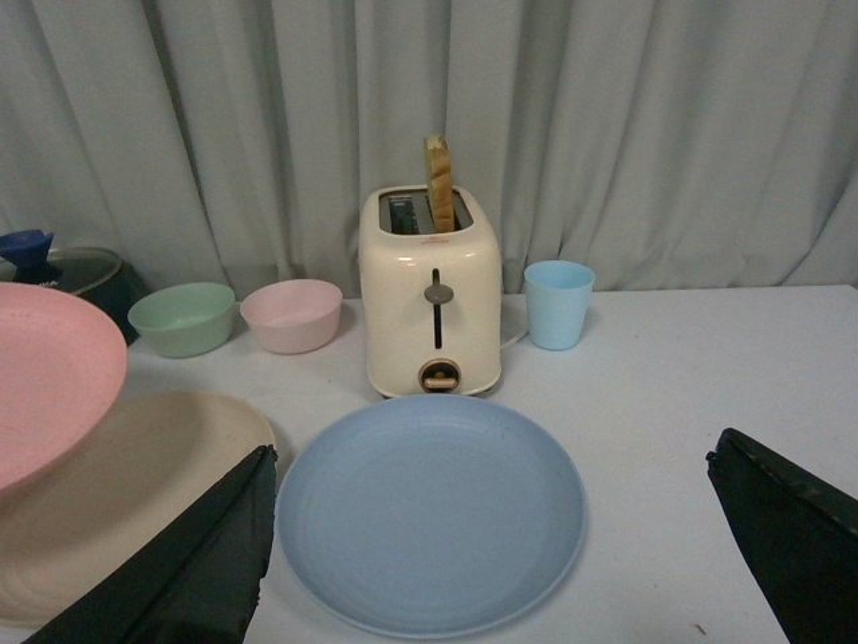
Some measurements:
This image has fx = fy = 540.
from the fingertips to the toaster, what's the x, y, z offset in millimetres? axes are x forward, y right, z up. (354, -7, 59)
